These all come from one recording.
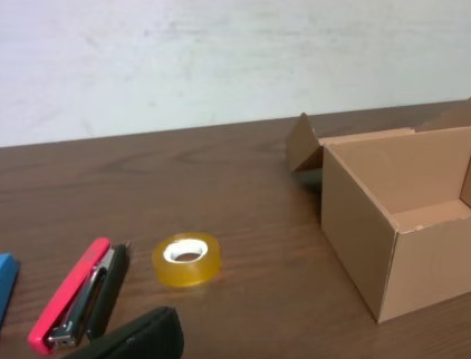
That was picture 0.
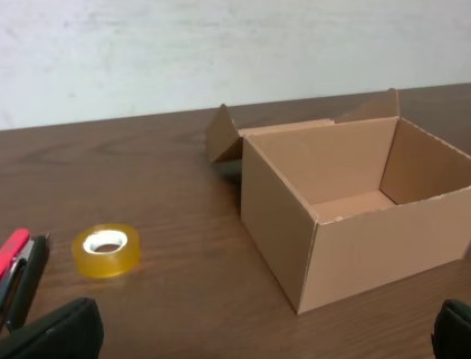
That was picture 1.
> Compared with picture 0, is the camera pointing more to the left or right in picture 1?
Right
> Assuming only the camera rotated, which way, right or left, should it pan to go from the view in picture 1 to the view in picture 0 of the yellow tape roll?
Left
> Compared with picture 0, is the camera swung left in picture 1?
No
